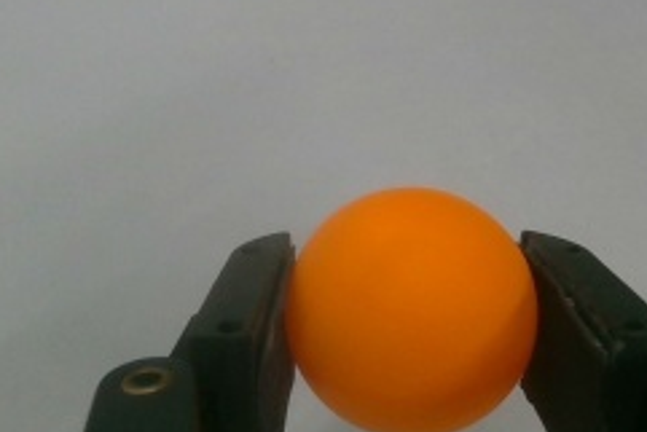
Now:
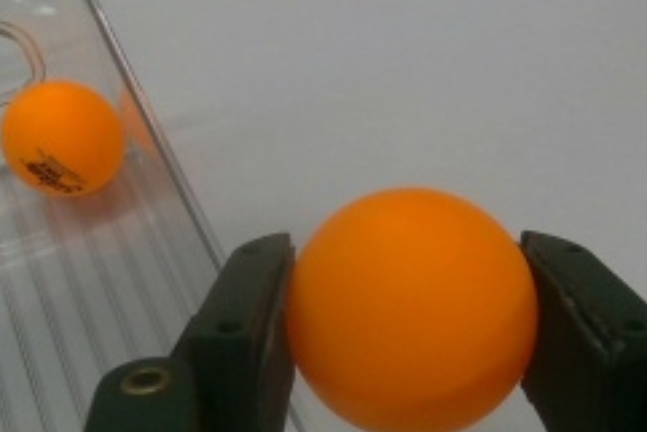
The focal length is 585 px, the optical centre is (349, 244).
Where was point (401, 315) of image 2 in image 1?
moved
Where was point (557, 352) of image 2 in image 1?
on the gripper
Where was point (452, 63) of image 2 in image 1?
[60, 80]
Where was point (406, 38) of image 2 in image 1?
out of view
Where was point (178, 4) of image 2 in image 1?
out of view
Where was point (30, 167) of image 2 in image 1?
out of view
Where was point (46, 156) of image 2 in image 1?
out of view
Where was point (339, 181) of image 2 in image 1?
out of view
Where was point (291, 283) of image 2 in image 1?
on the gripper
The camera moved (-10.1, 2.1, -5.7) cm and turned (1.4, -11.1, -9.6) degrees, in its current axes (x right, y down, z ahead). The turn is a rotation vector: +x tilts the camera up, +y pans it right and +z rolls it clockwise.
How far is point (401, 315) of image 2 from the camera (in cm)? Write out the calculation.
Match in image 1: it moved, so can't triangulate
Depth ≈ 7.0 cm
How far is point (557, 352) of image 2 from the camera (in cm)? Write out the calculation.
Match in image 1: it moves with the camera, so can't triangulate
Depth ≈ 8.1 cm
